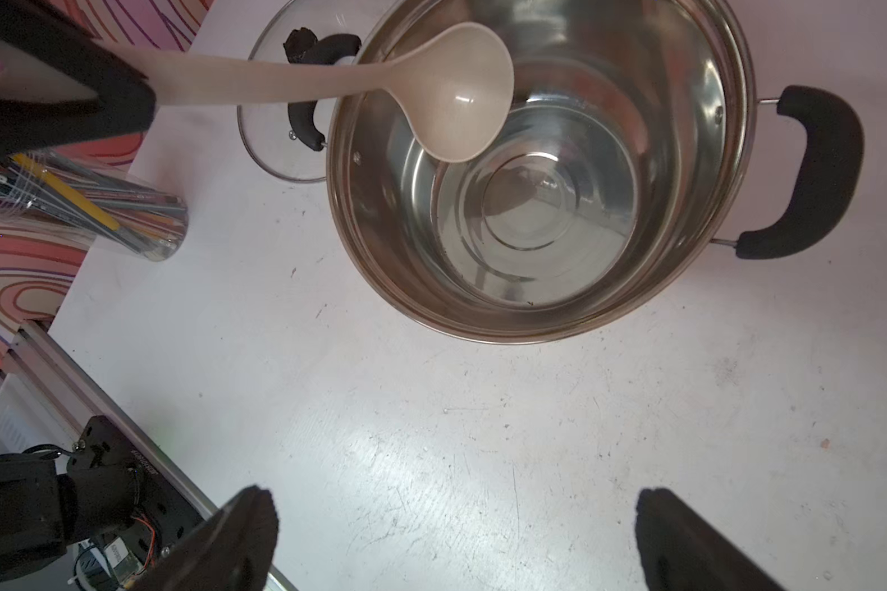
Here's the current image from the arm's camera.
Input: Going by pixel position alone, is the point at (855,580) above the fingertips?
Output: No.
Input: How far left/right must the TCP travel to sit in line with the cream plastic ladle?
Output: 13 millimeters left.
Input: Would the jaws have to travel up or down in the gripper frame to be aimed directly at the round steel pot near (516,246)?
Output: Down.
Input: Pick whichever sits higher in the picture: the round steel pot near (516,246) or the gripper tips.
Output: The round steel pot near (516,246).
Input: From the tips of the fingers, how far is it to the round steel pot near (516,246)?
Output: Approx. 274 millimeters.
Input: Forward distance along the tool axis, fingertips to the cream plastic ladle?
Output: Approx. 261 millimeters.
